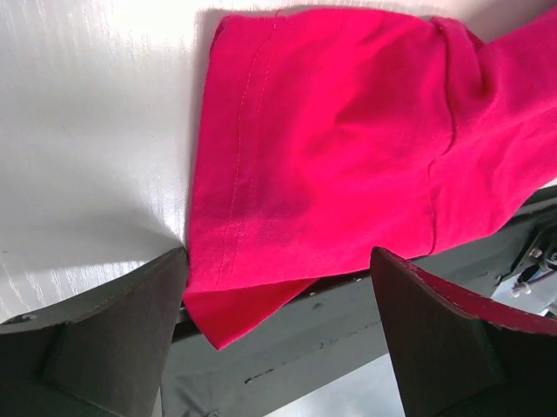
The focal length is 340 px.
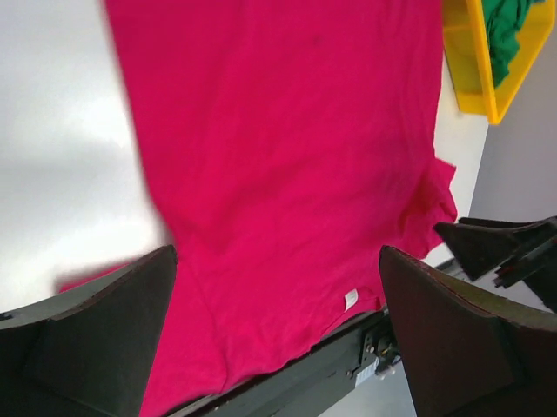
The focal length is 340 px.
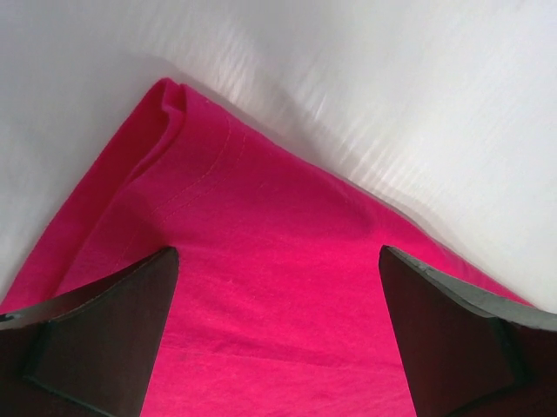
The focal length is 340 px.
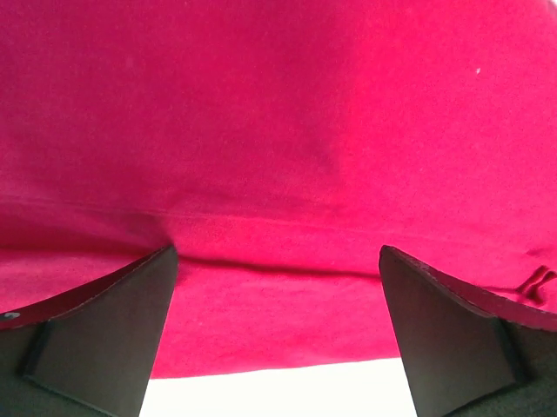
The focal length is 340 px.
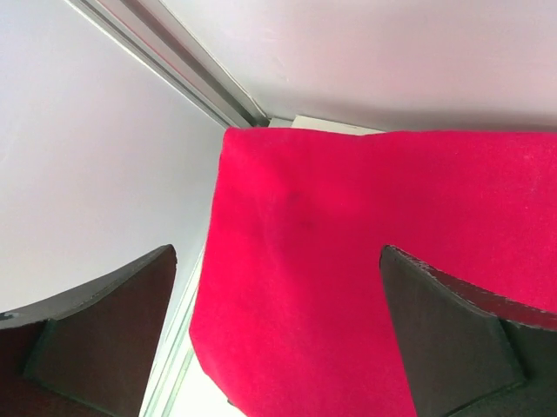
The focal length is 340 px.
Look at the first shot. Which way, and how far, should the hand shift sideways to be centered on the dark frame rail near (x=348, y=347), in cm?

6.1 centimeters to the right

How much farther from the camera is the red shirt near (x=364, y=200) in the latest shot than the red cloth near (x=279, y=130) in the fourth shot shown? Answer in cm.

9.5 centimeters

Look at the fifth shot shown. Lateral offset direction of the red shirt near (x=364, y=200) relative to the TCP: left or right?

right

